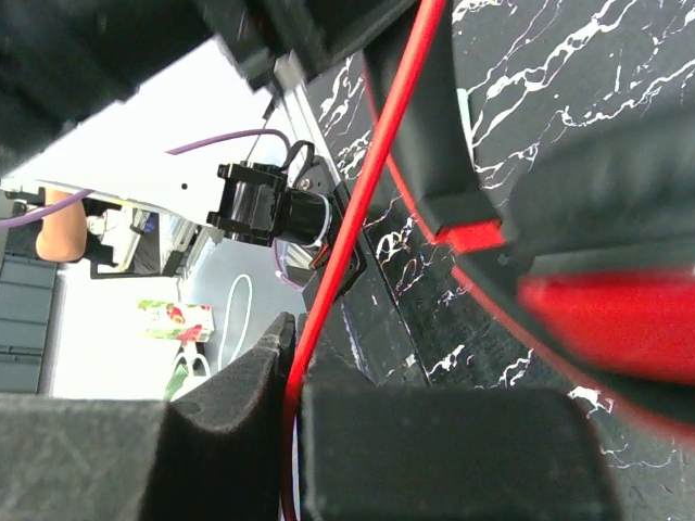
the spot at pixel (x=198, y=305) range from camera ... 83 cm
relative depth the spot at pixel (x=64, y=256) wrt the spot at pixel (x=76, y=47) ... 115 cm
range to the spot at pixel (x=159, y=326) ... 77 cm
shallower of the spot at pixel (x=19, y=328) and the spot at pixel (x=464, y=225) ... the spot at pixel (x=464, y=225)
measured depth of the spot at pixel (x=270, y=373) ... 10 cm
